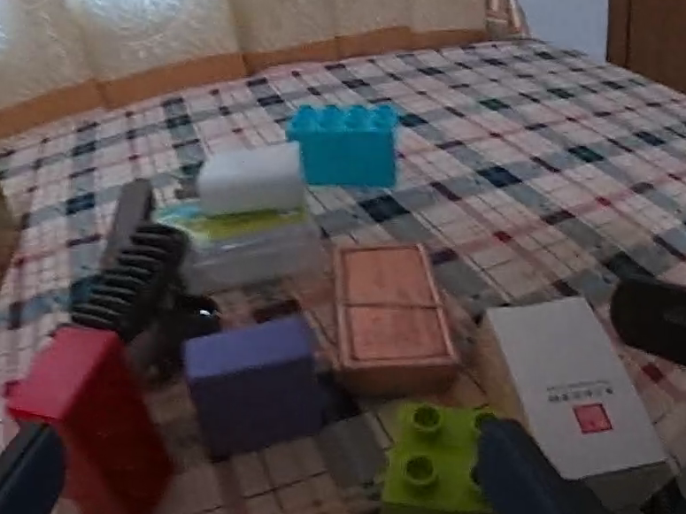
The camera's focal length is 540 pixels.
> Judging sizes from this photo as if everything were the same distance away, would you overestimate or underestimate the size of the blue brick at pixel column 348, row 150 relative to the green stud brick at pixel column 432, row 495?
underestimate
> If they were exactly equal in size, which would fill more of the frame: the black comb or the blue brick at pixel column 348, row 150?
the black comb
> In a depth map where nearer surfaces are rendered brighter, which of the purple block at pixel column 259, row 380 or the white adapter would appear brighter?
the purple block
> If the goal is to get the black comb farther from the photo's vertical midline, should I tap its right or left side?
right
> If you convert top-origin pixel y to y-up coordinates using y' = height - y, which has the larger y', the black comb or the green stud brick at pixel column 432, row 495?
the black comb
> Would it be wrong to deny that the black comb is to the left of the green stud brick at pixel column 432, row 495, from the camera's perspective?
yes
